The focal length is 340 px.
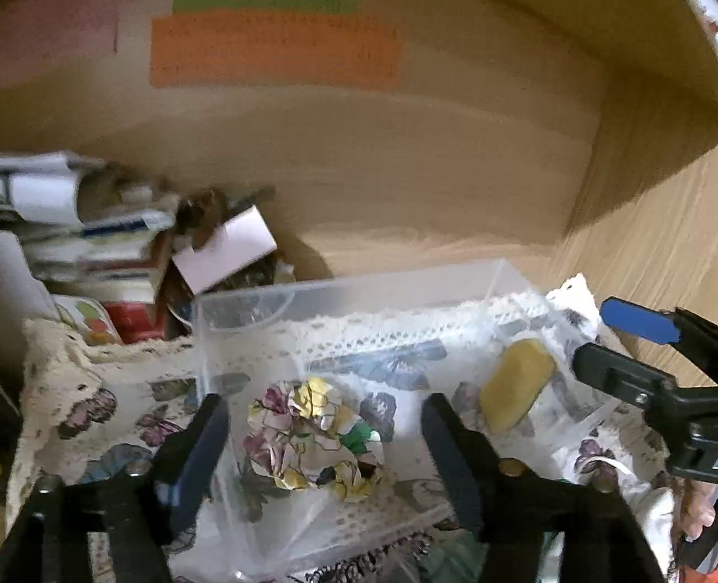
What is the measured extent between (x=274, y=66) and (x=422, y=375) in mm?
277

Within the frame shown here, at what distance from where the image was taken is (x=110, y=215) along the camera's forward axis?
0.161 m

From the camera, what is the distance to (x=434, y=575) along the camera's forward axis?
0.445 ft

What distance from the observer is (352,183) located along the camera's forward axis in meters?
0.311

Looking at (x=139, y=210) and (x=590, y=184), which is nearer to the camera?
(x=139, y=210)

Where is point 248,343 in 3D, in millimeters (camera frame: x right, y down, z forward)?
(-82, 38, 241)

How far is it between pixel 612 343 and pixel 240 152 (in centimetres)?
46.6

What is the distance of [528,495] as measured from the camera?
0.208ft

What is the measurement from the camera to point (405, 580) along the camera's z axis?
13.3 cm

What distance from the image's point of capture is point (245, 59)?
21.1 cm

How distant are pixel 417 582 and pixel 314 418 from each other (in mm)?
120

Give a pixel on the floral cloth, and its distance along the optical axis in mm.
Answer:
[312,442], 183 mm

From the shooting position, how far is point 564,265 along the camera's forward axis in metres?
0.455

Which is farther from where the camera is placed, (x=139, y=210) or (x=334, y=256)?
(x=334, y=256)

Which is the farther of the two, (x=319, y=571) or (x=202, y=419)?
(x=319, y=571)

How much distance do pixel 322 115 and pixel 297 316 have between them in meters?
0.170

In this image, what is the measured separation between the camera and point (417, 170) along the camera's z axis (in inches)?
12.79

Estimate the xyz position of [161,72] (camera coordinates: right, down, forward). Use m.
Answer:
(-0.146, -0.174, 0.191)

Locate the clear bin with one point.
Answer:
[354,292]
